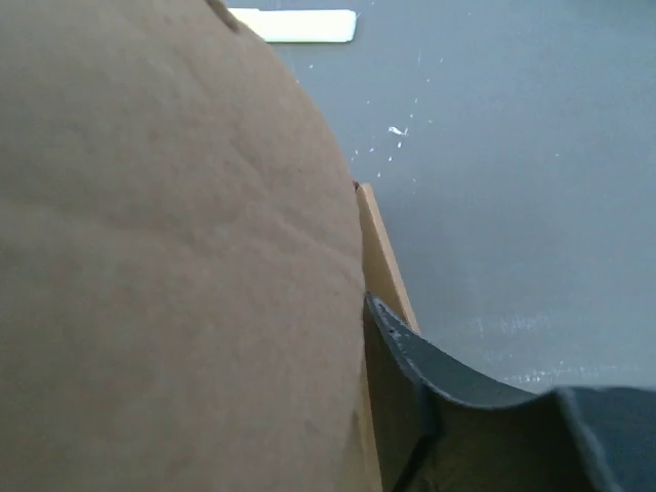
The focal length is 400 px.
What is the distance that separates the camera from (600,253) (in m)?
0.215

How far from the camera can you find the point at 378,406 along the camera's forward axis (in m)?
0.101

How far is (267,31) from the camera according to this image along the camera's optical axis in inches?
11.93

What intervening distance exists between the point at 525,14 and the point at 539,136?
0.312 ft

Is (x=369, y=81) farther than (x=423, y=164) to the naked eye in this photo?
Yes

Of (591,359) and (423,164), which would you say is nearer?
(591,359)

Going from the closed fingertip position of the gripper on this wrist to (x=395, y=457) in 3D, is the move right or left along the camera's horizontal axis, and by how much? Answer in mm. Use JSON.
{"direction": "right", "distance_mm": 17}

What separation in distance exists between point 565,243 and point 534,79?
110mm

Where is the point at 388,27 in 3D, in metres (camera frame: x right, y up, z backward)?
(0.045, 0.163, -0.292)

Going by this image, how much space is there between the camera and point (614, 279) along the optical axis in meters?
0.210

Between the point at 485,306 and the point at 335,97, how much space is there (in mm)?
173

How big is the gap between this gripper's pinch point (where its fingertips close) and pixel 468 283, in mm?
113

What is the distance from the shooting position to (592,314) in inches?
8.16

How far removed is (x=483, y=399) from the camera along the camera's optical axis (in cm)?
6.2

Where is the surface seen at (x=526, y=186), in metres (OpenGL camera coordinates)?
(0.117, 0.037, -0.235)

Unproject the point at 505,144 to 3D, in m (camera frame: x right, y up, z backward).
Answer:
(0.109, 0.065, -0.245)

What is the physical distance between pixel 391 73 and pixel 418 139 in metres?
0.058

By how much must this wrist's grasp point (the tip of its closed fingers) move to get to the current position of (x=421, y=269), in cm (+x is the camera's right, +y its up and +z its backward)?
(5.8, 0.9, -8.5)

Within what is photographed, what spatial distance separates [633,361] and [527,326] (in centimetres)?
5.0

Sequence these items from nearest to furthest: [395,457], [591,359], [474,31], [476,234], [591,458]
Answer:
1. [591,458]
2. [395,457]
3. [591,359]
4. [476,234]
5. [474,31]

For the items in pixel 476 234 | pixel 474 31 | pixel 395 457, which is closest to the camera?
pixel 395 457

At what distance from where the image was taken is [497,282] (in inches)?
8.77

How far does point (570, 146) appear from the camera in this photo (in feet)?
0.775

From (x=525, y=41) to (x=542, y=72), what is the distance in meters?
0.027

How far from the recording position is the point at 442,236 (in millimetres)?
237

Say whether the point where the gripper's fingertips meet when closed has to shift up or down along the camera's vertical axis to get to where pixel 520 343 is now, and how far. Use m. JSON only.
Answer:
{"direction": "down", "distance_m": 0.030}
